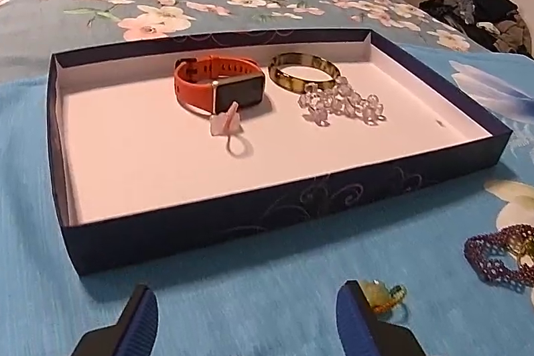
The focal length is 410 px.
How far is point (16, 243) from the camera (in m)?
0.18
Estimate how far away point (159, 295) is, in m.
0.17
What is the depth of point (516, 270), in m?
0.20
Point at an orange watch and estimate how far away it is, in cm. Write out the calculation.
Pixel: (216, 88)
Edge pixels: (174, 85), (264, 85)
Apparent span = 264 − 174 = 90 px
Real span ≈ 6.3 cm
Distance from the camera = focal length × real span / apparent span = 410 × 6.3 / 90 = 28.7 cm
